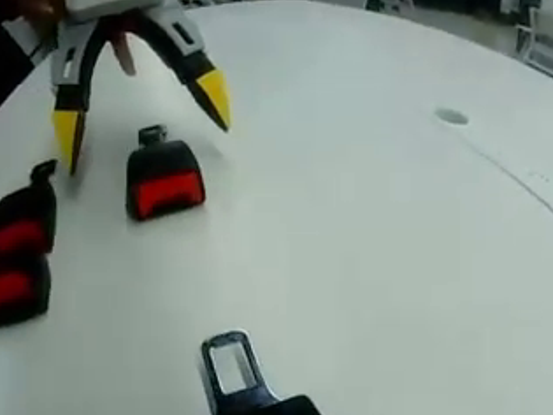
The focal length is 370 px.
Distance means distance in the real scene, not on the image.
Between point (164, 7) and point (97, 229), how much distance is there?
7.35 inches

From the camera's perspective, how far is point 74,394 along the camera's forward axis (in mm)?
134

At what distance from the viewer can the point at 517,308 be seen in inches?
6.77

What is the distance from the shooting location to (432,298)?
18.1 cm

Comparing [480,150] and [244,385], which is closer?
[244,385]

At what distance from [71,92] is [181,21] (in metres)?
0.10

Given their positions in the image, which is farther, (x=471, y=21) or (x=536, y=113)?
(x=471, y=21)

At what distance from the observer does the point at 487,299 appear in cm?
17.8

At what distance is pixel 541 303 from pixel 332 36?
73.9 cm

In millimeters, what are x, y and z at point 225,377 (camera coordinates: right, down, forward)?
(-21, 72, 146)

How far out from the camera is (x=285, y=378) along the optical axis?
14.5 centimetres

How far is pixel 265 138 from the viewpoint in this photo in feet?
1.11

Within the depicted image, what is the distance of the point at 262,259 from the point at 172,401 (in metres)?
0.09

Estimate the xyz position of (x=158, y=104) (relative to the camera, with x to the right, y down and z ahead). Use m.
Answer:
(-0.143, -0.134, 0.441)

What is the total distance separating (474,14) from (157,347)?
6.15m

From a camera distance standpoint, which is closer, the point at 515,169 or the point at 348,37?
the point at 515,169

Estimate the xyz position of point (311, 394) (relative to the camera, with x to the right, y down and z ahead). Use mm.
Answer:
(16, 76, 138)

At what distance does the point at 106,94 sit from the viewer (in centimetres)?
52.2

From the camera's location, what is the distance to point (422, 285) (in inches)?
7.38

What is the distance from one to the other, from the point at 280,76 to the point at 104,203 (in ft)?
1.10

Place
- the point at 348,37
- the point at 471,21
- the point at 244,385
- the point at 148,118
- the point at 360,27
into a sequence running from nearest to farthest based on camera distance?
the point at 244,385
the point at 148,118
the point at 348,37
the point at 360,27
the point at 471,21

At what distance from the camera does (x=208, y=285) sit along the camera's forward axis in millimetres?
190

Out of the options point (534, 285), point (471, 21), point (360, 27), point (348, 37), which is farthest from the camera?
point (471, 21)
